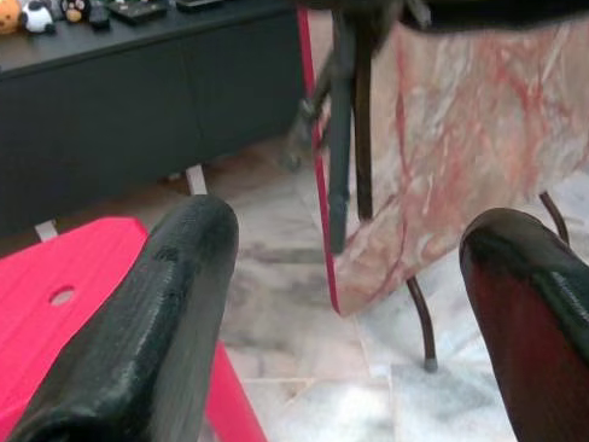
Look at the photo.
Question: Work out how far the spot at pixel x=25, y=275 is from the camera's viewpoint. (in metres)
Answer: 0.685

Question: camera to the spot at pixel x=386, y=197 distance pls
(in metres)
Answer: 0.760

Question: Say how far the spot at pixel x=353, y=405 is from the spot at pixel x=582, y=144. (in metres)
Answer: 0.763

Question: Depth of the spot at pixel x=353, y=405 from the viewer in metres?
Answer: 0.977

